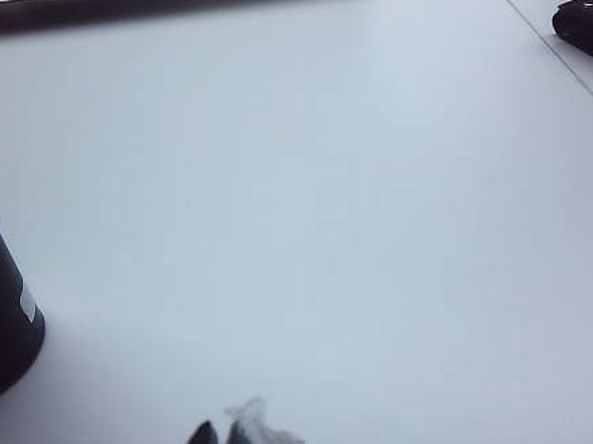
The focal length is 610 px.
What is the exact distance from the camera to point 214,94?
46.1cm

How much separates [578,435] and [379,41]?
14.25 inches

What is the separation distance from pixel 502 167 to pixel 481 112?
63mm

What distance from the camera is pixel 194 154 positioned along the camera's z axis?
0.398 m

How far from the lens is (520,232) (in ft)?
1.018

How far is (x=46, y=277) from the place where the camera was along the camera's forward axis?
320mm

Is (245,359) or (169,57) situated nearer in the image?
(245,359)

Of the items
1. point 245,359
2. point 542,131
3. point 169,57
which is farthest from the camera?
point 169,57

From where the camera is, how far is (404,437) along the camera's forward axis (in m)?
0.232

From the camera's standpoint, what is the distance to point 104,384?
26.4 cm

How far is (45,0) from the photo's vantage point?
0.685 metres

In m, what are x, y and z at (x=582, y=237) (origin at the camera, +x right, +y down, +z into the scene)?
(0.139, 0.007, 0.303)

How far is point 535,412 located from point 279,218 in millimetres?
159

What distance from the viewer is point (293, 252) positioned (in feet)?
1.034

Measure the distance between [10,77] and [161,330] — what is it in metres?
0.356

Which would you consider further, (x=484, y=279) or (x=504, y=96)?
(x=504, y=96)

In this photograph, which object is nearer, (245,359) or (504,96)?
(245,359)

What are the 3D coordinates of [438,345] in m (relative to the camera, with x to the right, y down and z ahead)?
(0.059, 0.051, 0.263)

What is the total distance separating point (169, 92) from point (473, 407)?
335mm

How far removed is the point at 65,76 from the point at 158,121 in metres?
0.138

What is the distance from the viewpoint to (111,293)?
0.306 meters

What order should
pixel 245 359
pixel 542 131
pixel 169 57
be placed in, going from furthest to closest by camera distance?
pixel 169 57
pixel 542 131
pixel 245 359

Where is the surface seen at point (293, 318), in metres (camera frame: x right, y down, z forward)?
(-0.002, 0.044, 0.281)
